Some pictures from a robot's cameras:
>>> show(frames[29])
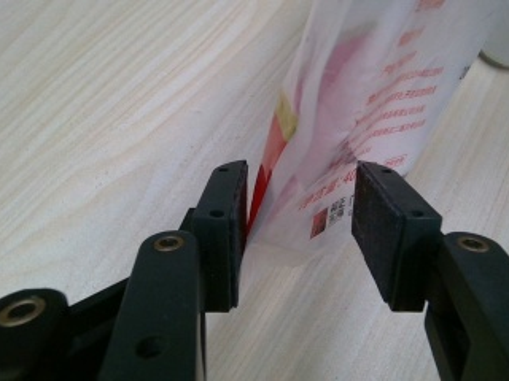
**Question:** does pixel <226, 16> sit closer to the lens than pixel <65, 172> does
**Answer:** No

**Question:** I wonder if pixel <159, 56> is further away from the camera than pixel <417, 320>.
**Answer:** Yes

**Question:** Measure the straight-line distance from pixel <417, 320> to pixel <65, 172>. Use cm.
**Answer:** 18 centimetres

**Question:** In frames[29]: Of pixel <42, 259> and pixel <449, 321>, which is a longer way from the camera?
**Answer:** Pixel <42, 259>

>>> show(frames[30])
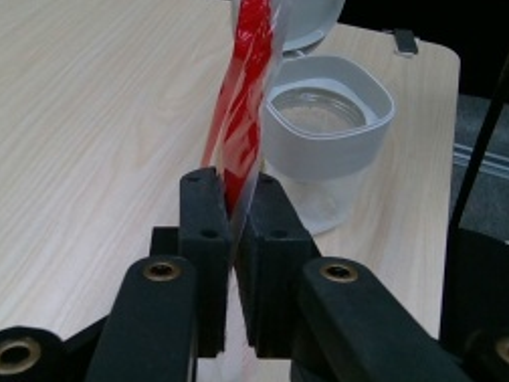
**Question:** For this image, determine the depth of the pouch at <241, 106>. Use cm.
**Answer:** 10 centimetres

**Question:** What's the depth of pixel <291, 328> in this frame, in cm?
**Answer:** 9 centimetres

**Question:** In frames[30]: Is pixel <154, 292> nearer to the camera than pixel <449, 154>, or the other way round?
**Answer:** Pixel <154, 292>

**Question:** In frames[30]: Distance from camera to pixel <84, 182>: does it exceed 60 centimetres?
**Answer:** No

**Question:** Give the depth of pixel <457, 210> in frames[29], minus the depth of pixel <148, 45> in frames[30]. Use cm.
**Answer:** -30 centimetres

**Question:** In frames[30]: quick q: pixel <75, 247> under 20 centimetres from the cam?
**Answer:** No

